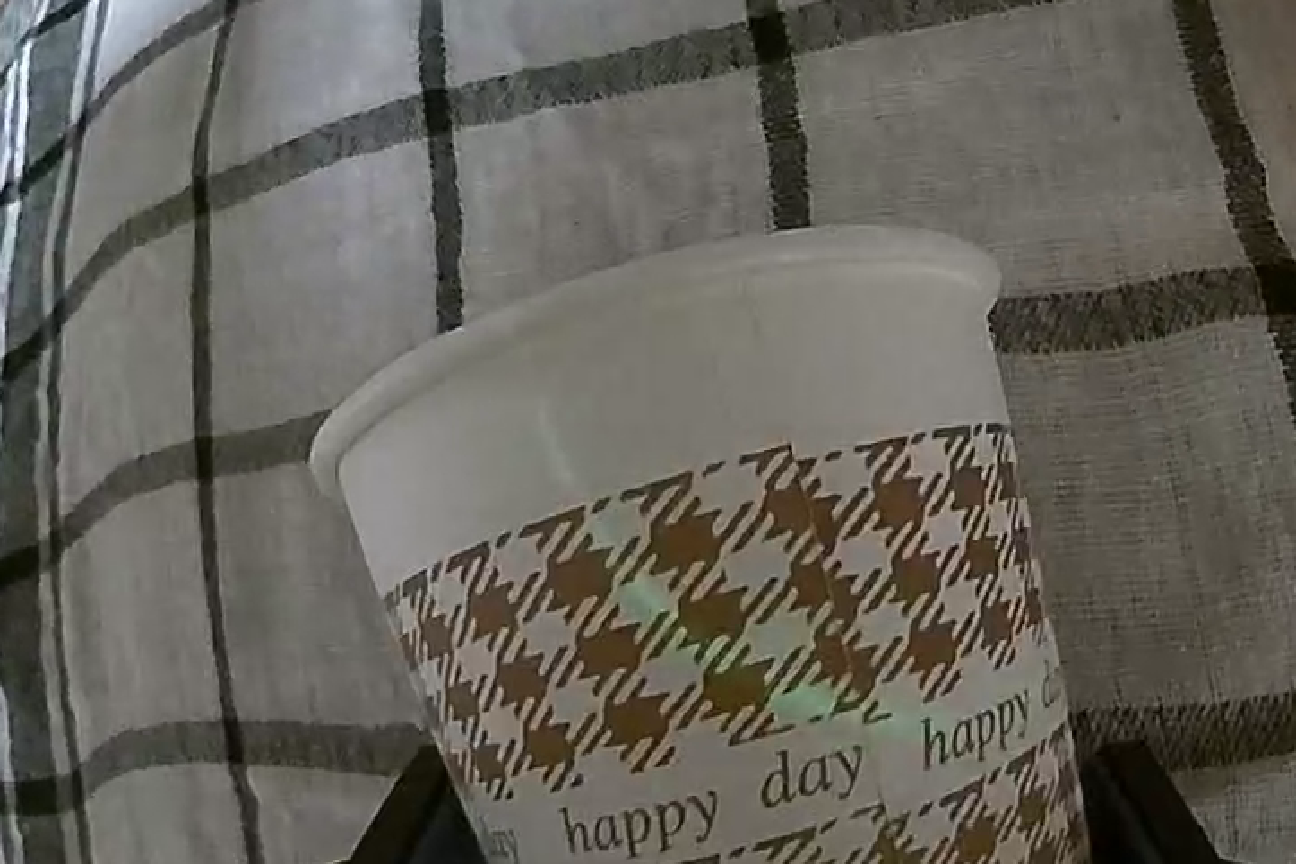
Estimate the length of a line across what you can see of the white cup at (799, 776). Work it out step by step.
Real size ≈ 5.2 cm
Edges: (475, 828), (1068, 734)
Size in pixels = √((1068 - 475)² + (828 - 734)²) = 600 px
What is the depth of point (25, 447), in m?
0.214
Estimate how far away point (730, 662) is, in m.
0.079
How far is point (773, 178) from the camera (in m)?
0.151
